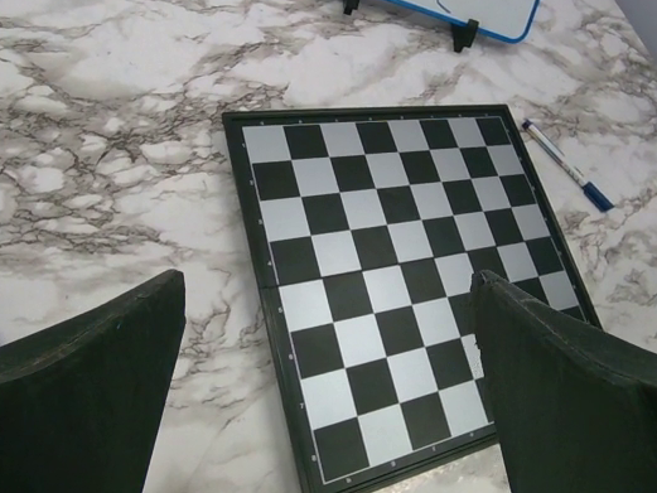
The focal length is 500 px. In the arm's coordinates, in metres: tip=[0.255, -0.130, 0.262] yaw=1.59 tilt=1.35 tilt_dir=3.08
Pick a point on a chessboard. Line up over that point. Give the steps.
Chessboard: at (376, 209)
Going straight down, the gripper lands at: (226, 389)
Offset right in the image ≈ 0.111 m
Offset up in the image ≈ 0.154 m
Image right, in the arm's axes = (cos(yaw), sin(yaw)) = (cos(1.59), sin(1.59)) = (-0.019, 1.000)
Image up, in the arm's axes = (-sin(yaw), cos(yaw)) = (-1.000, -0.019)
Move = offset right × image right + offset up × image up = 0.111 × (-0.019, 1.000) + 0.154 × (-1.000, -0.019) = (-0.156, 0.108) m
Target = tip + move = (0.255, -0.130) + (-0.156, 0.108) = (0.099, -0.022) m
Length of the move = √((-0.156)² + 0.108²) = 0.190 m
Lined up before the move (within 0.02 m)? 0.190 ≥ 0.02, so no
